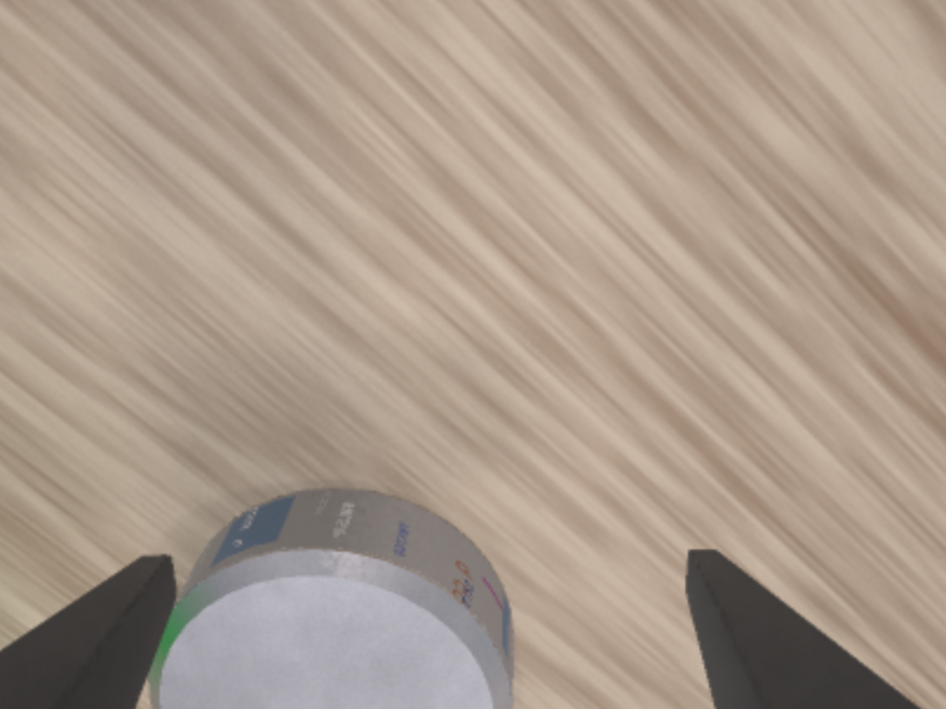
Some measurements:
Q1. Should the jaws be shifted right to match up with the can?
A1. no

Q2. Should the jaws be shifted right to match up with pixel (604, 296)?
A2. yes

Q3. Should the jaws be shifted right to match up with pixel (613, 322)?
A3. yes

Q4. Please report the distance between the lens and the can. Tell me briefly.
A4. About 22 centimetres.

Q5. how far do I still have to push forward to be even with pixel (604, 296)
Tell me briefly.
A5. 8 centimetres or so.

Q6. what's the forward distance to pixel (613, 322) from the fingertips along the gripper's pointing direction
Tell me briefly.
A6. Estimated 8 centimetres.

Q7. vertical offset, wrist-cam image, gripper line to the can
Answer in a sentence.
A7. That's 6 centimetres down, gripper frame.

